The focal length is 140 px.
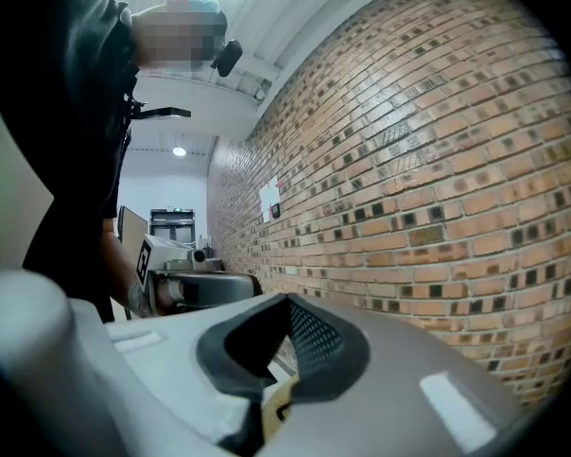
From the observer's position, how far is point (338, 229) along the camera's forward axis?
2.037 feet

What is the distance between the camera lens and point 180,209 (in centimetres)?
494.9

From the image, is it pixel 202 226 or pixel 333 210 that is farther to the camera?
pixel 202 226

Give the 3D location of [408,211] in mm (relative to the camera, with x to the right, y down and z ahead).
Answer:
(408, -54, 381)

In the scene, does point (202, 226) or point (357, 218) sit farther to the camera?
point (202, 226)

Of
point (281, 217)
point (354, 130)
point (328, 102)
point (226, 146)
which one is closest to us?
point (354, 130)

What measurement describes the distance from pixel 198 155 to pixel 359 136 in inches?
272.65

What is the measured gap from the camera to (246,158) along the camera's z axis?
157.3 centimetres

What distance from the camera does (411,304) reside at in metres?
0.362

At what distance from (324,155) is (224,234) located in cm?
238.8

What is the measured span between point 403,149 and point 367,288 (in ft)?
1.770

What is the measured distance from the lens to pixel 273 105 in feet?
3.493

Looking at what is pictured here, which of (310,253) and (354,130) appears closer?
(354,130)

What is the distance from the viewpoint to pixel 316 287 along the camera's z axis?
745 mm

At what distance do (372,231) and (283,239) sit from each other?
1.994ft

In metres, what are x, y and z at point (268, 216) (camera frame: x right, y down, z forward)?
(-0.143, -0.100, 1.153)

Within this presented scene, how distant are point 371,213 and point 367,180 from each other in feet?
0.433

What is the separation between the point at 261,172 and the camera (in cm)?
124.8

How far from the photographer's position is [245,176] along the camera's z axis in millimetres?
1592

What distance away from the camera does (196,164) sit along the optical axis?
5.261 metres

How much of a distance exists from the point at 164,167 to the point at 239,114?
5.692 meters

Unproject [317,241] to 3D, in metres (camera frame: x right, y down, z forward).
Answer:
(0.165, 0.070, 0.733)

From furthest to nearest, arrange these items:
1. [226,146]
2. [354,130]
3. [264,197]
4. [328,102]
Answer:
[226,146] → [264,197] → [328,102] → [354,130]
